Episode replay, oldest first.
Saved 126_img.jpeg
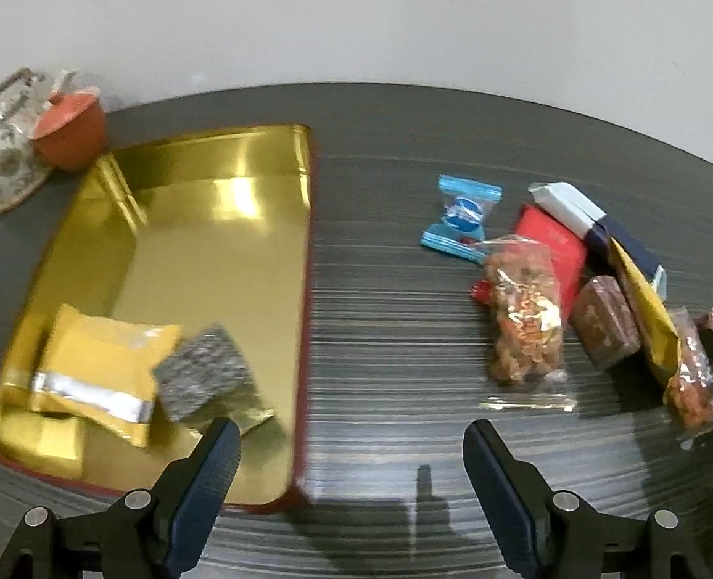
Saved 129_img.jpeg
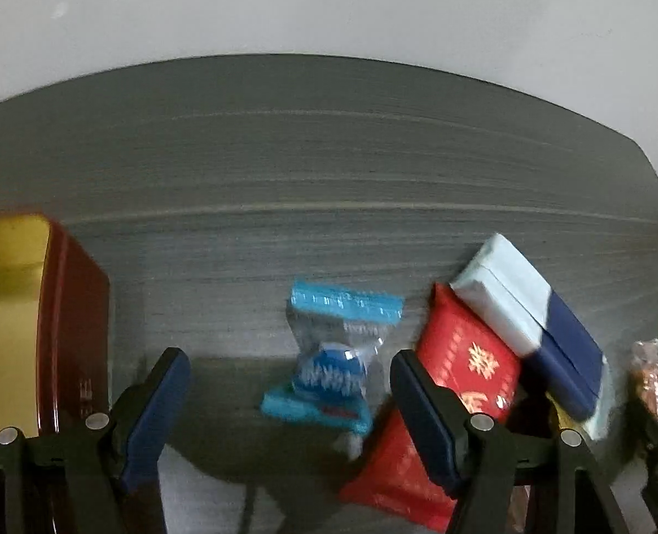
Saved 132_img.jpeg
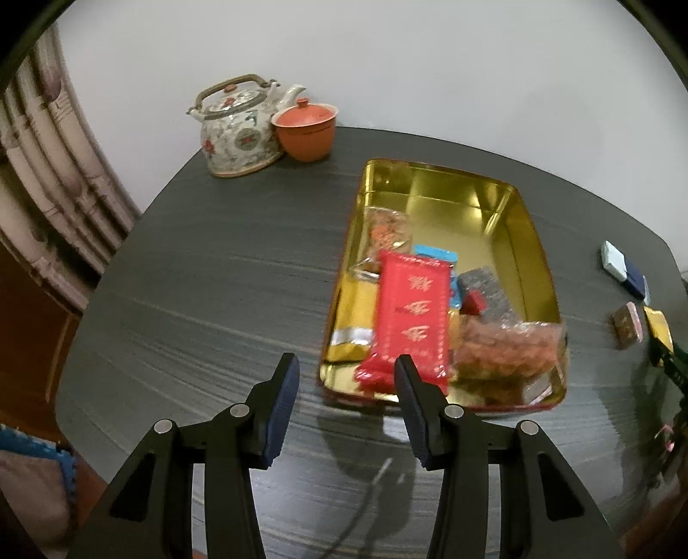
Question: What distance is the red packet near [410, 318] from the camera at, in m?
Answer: 0.173 m

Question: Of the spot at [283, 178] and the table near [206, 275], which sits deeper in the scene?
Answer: The spot at [283, 178]

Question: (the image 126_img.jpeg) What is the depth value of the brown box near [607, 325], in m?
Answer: 0.187 m

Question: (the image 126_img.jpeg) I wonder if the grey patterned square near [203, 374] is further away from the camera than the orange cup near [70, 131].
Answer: No

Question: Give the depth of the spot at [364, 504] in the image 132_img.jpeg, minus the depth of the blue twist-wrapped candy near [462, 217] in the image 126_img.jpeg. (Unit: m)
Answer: -0.092 m

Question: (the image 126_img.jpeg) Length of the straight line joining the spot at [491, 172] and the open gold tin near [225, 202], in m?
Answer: 0.216 m

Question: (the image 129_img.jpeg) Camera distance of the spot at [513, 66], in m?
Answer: 0.253 m

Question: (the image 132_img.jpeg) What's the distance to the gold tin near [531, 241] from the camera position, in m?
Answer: 0.206 m

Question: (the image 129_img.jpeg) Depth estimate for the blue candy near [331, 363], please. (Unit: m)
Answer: 0.117 m

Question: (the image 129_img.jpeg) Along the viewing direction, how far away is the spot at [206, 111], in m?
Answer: 0.188 m

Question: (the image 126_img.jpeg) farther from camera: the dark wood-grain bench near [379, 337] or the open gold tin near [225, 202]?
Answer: The open gold tin

